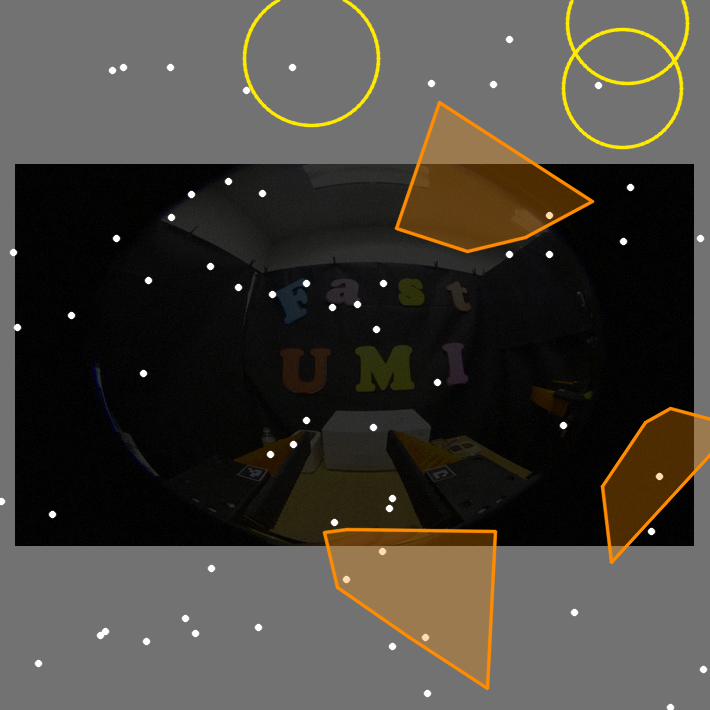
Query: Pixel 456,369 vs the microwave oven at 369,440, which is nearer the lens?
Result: microwave oven at 369,440
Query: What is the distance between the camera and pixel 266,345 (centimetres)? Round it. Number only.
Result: 95
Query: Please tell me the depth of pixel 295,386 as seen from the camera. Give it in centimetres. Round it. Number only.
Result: 93
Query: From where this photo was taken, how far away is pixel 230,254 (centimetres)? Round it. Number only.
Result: 71
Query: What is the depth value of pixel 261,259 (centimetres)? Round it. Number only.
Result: 114
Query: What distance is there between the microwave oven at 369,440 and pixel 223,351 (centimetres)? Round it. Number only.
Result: 90
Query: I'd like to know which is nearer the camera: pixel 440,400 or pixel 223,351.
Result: pixel 223,351
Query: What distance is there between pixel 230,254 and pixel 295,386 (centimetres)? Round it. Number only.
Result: 112
